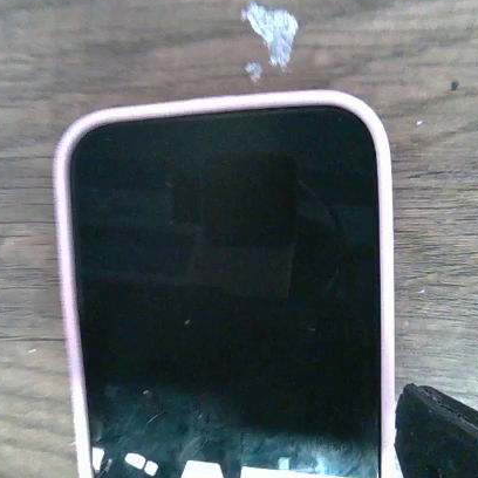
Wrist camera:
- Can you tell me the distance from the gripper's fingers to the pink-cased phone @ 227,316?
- approx 2.5 centimeters
